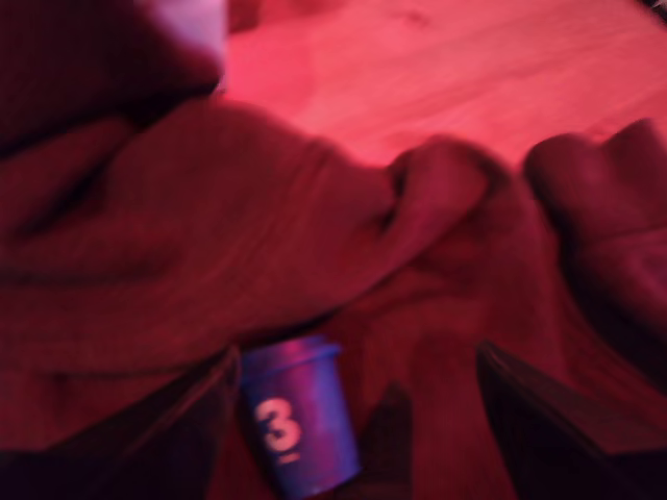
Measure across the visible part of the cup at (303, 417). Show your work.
True size ≈ 2.8 cm
Opposite edges: (255, 427), (346, 410)
Size in the image = √((346 − 255)² + (427 − 410)²) = 93 px
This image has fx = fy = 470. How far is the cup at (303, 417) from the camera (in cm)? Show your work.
Depth = focal length × true size ÷ size in the image = 470 × 2.8 ÷ 93 = 14.2 cm
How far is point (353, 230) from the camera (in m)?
0.162
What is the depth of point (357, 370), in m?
0.169
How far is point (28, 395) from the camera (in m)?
0.143
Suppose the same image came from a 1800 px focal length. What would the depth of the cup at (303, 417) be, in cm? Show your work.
Depth = focal length × true size ÷ size in the image = 1800 × 2.8 ÷ 93 = 54.2 cm
